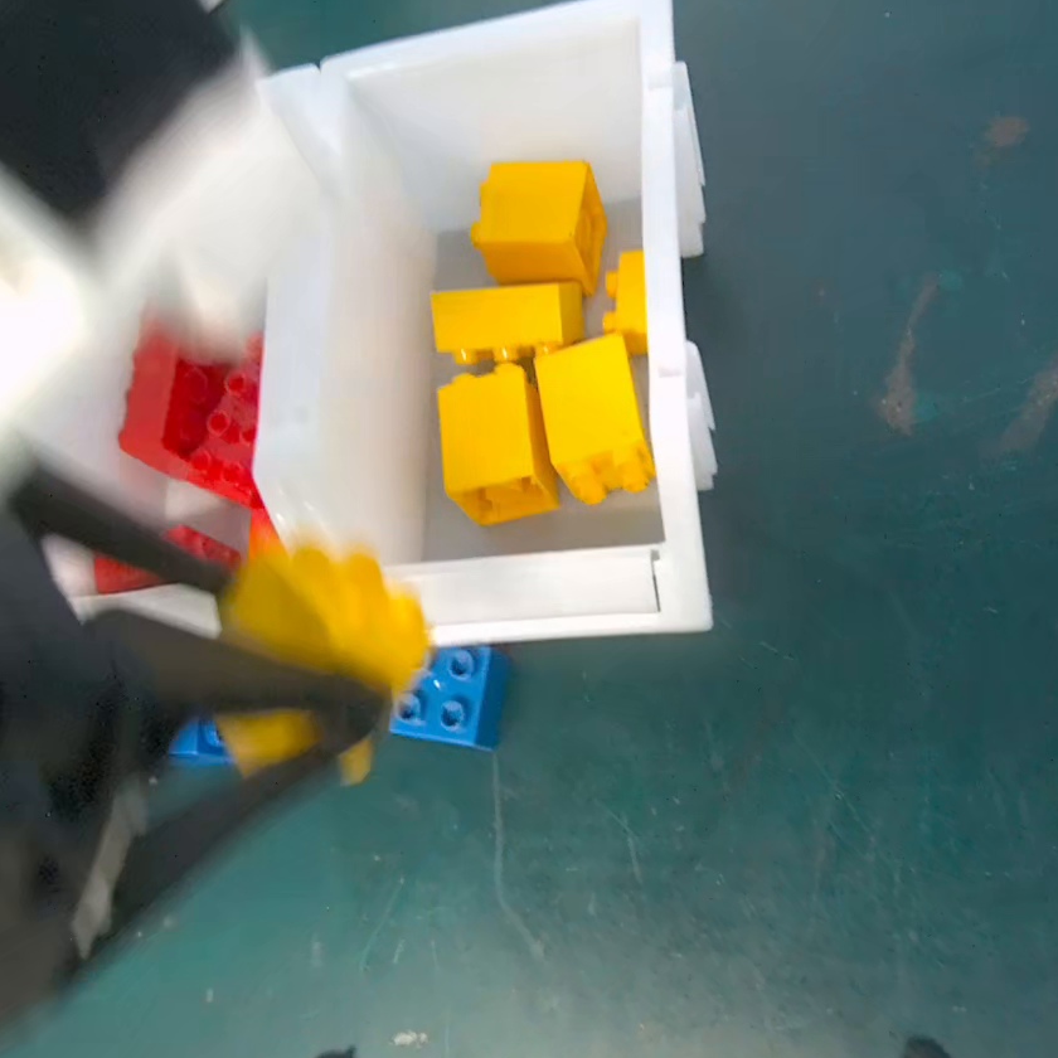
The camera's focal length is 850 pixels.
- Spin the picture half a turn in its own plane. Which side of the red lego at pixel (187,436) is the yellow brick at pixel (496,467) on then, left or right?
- left
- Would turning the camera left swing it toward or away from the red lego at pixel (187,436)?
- toward
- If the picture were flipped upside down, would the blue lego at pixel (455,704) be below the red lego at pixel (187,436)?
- no
